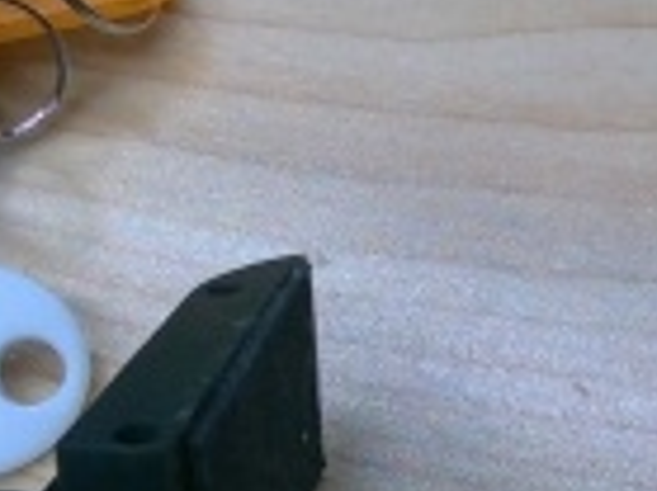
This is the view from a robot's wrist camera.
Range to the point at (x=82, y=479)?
About 6.9 cm
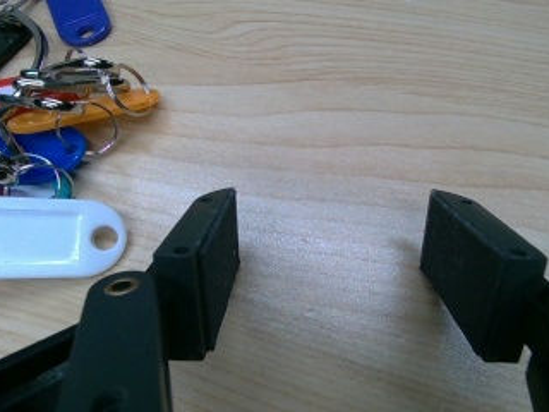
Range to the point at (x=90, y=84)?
About 12.5 cm
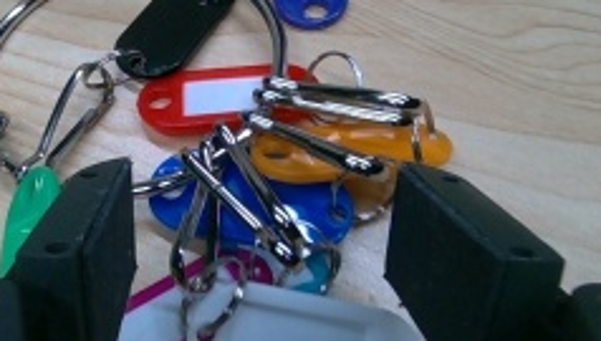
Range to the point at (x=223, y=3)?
About 16.2 cm
